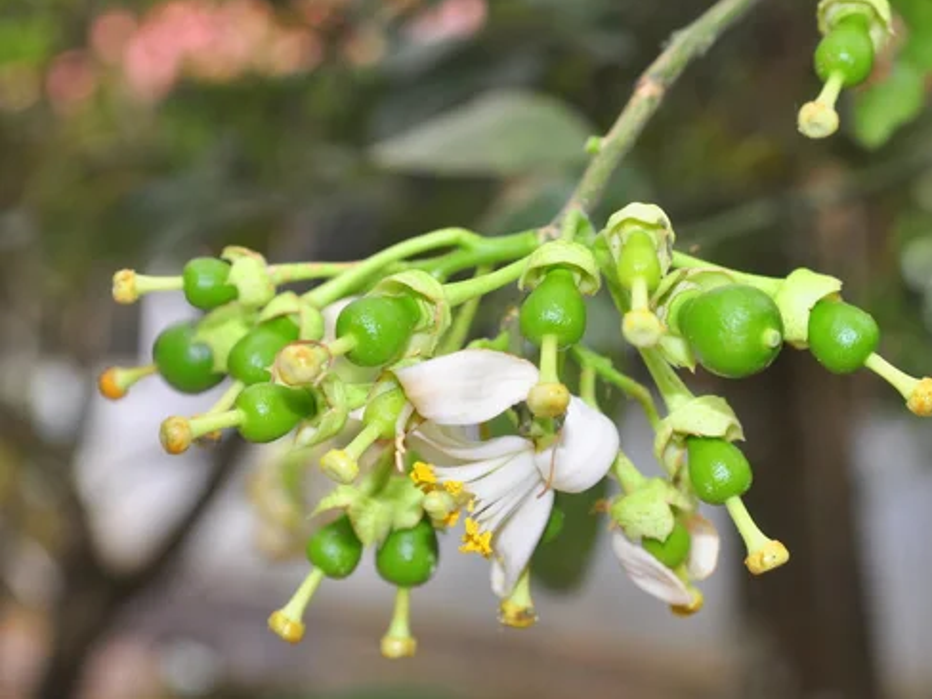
**Before I do anything, I need to know how wide the green unripe fruit at x=732, y=329 is.**
1.4 centimetres

**How broad is the white petal at x=466, y=384?**
0.9 centimetres

**Planning a pinch grasp on the green stem at x=384, y=260: how wide is it?**
0.2 centimetres

**i need the depth for the green unripe fruit at x=732, y=329
A. 47.8 centimetres
B. 95.3 centimetres
C. 24.0 centimetres**
C

